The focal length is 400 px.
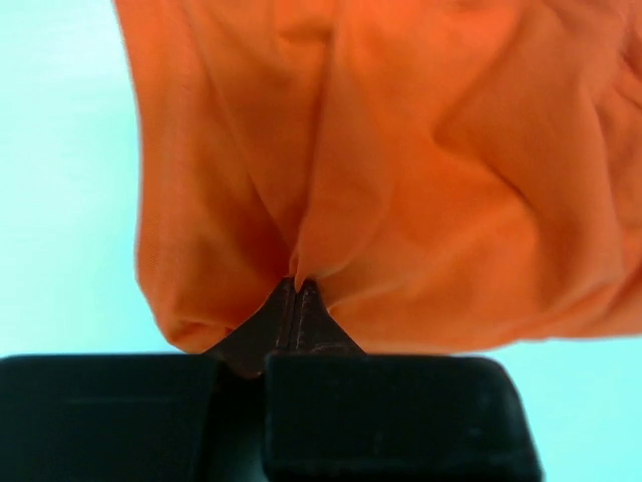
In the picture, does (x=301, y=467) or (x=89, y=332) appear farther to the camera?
(x=89, y=332)

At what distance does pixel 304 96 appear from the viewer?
15.2 cm

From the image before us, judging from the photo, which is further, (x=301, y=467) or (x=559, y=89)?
(x=559, y=89)

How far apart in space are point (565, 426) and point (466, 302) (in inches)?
5.27

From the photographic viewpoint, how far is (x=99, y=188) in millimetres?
171

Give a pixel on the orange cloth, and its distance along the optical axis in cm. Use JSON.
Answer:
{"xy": [401, 171], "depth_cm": 15.8}

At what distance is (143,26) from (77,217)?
0.087 meters

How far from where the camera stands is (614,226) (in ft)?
0.505

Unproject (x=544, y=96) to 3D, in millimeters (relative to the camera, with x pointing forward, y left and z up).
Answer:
(143, -85, 54)

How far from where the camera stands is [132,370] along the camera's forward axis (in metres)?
0.034

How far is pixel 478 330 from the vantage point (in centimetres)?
17.2

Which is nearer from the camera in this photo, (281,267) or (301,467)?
(301,467)

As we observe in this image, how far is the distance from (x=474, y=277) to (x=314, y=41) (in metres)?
0.114

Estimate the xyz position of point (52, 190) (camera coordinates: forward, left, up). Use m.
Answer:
(0.171, 0.115, 0.024)

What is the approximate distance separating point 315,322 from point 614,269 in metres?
0.138

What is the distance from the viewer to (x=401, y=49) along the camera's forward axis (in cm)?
14.4

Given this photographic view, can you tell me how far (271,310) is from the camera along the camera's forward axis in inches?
4.30

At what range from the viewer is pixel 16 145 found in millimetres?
164
